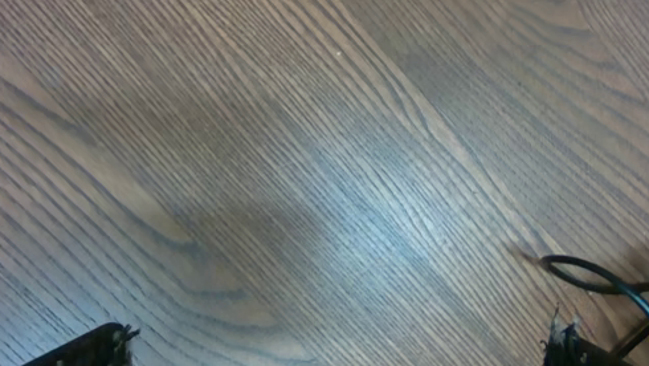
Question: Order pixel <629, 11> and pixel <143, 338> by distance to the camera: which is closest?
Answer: pixel <143, 338>

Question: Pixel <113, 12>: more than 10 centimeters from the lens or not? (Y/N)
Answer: Y

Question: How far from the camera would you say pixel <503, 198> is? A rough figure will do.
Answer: 28 centimeters

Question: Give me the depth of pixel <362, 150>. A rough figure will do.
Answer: 26 centimeters

